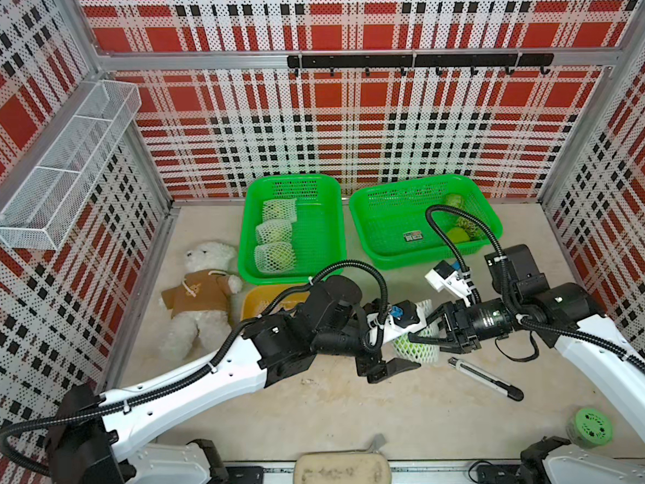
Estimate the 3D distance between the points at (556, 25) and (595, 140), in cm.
33.4
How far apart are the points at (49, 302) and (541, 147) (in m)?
1.253
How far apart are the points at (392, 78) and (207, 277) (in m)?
0.659
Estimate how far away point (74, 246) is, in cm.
85.5
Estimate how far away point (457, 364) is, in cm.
89.7
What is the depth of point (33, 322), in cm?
73.5
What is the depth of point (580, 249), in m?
1.113
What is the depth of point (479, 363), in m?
0.906
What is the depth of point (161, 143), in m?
1.110
